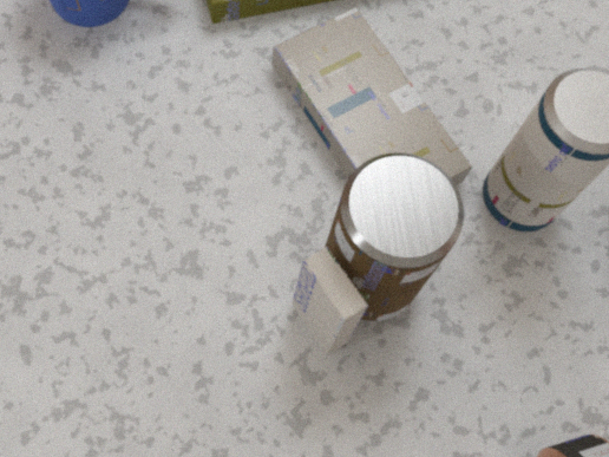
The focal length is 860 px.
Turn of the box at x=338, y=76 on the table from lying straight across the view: 59 degrees
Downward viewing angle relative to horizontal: 69 degrees
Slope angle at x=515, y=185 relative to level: 90 degrees
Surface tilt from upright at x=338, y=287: 90 degrees
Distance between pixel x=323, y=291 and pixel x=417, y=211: 6.7 cm
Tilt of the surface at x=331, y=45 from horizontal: 0 degrees
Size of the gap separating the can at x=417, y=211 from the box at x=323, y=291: 0.6 cm
